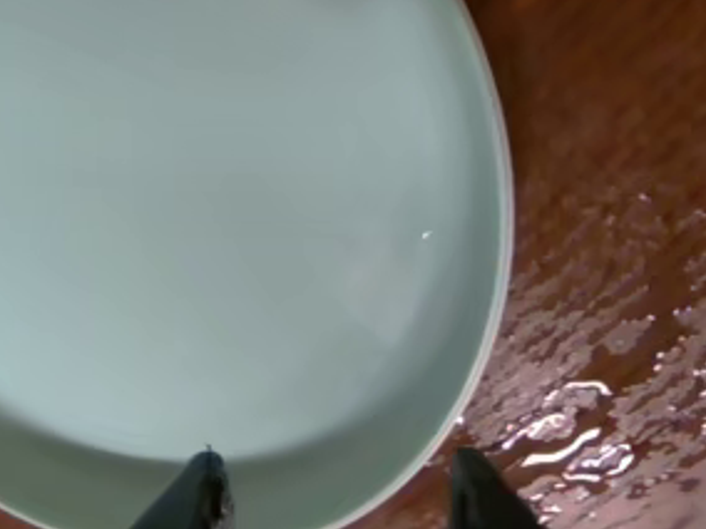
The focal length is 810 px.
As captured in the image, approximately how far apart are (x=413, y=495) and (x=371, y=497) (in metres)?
0.025

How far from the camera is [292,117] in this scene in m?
0.166

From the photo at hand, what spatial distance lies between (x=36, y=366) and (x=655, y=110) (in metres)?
0.161

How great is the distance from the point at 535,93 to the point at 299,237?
58 mm

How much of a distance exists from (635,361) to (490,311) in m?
0.037

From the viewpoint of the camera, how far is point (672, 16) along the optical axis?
0.479 ft

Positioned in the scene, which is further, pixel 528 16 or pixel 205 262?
pixel 205 262

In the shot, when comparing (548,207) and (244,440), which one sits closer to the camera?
(548,207)

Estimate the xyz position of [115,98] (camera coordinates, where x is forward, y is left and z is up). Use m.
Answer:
(0.175, 0.053, 0.037)

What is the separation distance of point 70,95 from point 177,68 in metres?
0.028

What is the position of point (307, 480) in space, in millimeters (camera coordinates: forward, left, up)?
(193, 11, -51)

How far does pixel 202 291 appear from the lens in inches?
7.42

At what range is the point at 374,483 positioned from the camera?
180 mm

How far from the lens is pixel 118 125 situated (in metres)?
0.178

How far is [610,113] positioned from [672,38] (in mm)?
17

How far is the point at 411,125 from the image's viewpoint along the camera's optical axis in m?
0.157

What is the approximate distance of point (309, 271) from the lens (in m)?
0.179

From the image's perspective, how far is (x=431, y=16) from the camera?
0.142 metres

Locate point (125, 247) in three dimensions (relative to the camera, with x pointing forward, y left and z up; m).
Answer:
(0.190, 0.054, 0.004)

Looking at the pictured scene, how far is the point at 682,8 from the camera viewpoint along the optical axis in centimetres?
14.5

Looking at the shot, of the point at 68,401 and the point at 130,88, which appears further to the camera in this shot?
the point at 68,401
